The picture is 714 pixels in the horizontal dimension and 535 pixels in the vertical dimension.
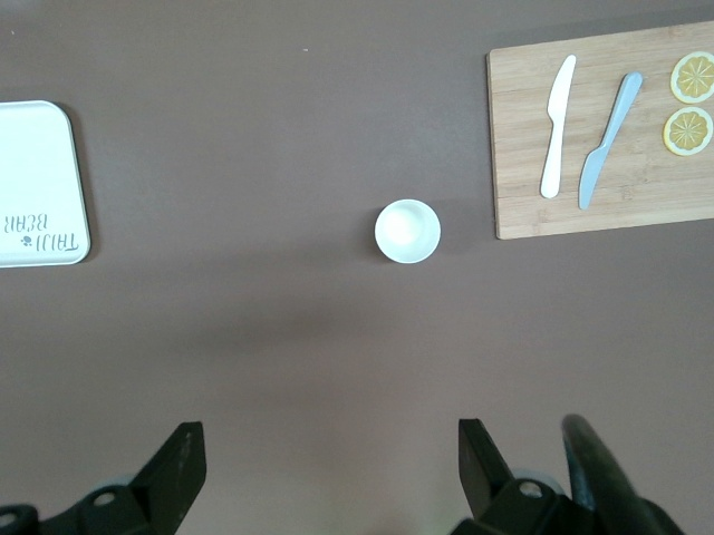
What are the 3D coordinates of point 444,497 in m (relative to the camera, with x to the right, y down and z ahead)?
(0.131, 0.351, 0.659)

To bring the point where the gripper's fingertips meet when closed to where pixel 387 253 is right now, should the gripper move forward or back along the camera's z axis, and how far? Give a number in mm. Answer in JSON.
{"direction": "forward", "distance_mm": 373}

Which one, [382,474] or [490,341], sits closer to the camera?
[490,341]

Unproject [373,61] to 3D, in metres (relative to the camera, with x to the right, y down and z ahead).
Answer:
(0.017, -0.266, 0.550)

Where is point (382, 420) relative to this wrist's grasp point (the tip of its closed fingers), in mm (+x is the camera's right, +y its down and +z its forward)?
(44, 165, 475)

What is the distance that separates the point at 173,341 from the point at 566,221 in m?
0.573

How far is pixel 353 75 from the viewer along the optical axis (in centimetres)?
55.4

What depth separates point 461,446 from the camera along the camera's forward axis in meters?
0.148

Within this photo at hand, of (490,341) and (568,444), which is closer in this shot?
(568,444)

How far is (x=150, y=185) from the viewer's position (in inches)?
23.16

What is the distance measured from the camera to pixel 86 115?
0.574 meters

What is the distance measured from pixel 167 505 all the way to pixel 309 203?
1.609ft

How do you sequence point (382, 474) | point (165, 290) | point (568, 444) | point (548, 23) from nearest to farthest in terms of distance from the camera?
point (568, 444)
point (548, 23)
point (165, 290)
point (382, 474)

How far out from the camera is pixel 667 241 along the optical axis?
0.577 meters

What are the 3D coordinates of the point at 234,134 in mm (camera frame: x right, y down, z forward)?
(-166, -180, 572)

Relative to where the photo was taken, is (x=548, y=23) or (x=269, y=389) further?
(x=269, y=389)

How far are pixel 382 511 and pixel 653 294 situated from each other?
1.671 feet

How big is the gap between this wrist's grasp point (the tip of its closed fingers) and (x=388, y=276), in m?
0.442

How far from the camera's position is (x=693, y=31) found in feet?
1.714

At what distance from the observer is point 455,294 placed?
602 mm

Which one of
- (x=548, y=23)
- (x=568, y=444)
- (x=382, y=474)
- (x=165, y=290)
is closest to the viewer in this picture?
(x=568, y=444)

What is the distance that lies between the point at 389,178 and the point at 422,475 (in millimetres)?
445

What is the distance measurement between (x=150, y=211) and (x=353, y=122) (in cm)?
30.5

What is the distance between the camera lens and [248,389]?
637 mm

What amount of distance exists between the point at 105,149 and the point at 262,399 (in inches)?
16.26

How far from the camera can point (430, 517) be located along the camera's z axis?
26.23 inches

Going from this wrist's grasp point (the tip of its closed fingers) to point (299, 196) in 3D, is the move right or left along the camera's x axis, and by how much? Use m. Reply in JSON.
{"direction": "left", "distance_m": 0.070}
